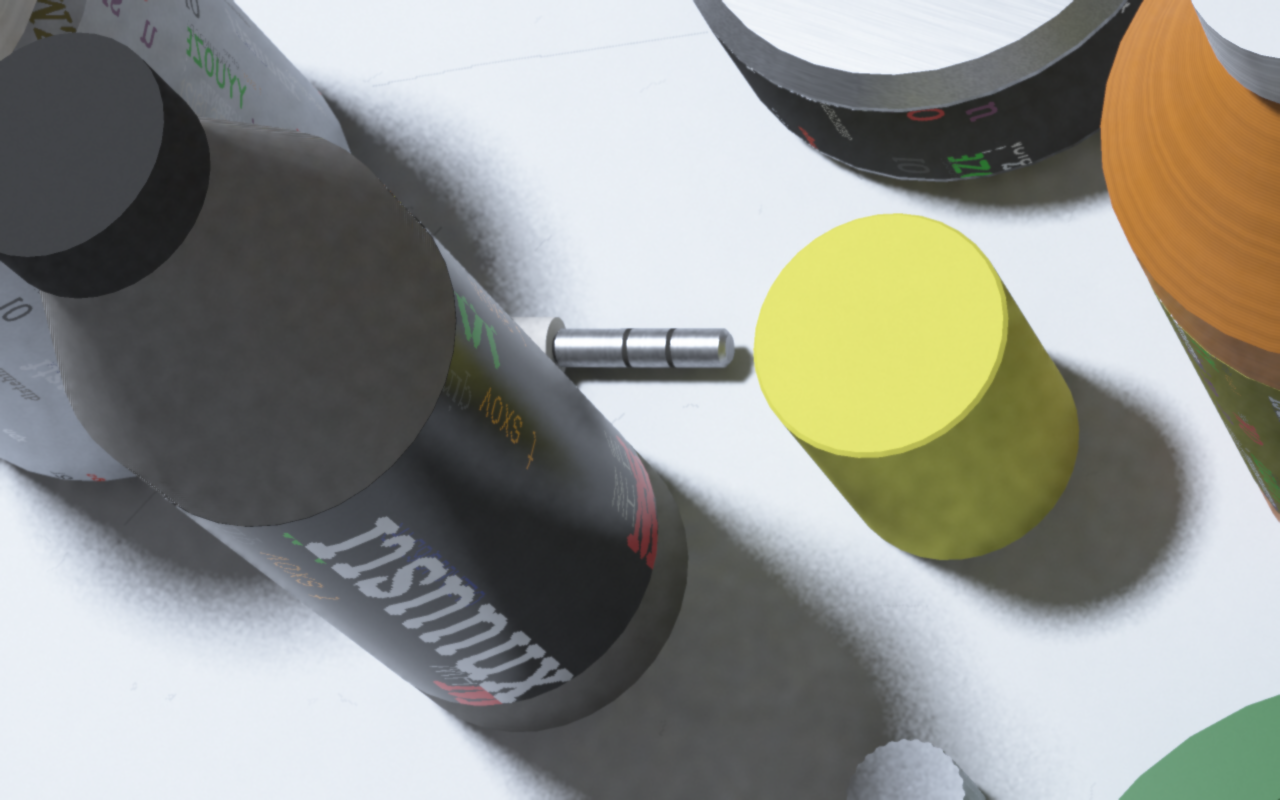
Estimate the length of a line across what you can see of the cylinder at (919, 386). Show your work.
Physical size ≈ 3.7 cm
Edges: (819, 467), (1018, 307)
Apparent size = √((1018 - 819)² + (467 - 307)²) = 255 px
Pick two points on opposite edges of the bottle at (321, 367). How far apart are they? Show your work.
Physical size ≈ 5.1 cm
Edges: (200, 524), (428, 230)
Apparent size = √((428 - 200)² + (524 - 230)²) = 372 px
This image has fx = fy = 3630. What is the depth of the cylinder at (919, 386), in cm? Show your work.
Depth = focal length × physical size / apparent size = 3630 × 3.7 / 255 = 52.7 cm
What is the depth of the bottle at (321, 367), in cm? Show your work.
Depth = focal length × physical size / apparent size = 3630 × 5.1 / 372 = 49.8 cm
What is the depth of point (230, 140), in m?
0.462
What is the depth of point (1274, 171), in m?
0.434
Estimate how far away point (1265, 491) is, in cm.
52.6
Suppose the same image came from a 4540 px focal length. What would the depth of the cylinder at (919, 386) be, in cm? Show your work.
Depth = focal length × physical size / apparent size = 4540 × 3.7 / 255 = 65.9 cm
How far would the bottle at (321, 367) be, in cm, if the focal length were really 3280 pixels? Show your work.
Depth = focal length × physical size / apparent size = 3280 × 5.1 / 372 = 45.0 cm
